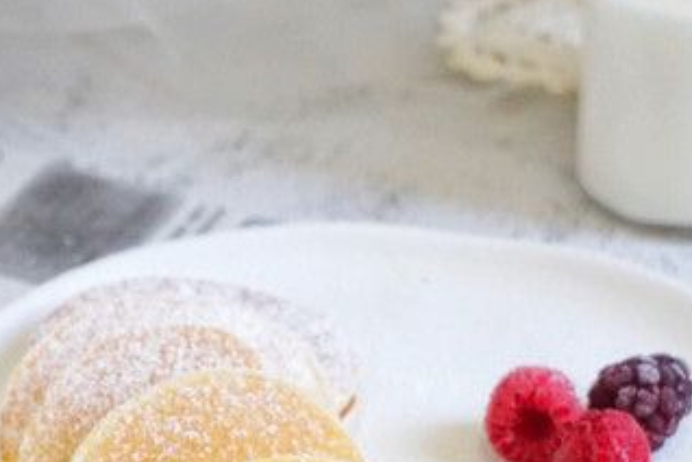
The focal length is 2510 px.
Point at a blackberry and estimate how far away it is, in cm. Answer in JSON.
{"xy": [647, 393], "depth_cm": 62.4}
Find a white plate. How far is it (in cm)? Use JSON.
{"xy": [425, 443], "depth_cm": 64.3}
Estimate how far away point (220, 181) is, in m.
0.815
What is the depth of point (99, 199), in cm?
80.7
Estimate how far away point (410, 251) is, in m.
0.710
